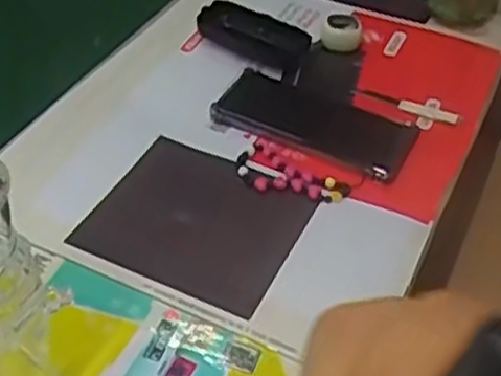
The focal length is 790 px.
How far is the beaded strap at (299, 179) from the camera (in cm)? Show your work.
Endpoints: (242, 151), (337, 202)
True span ≈ 8.5 cm
Span in pixels = √((337 - 242)² + (202 - 151)²) = 108 px
Distance from the camera = focal length · true span / span in pixels = 790 · 8.5 / 108 = 62.2 cm
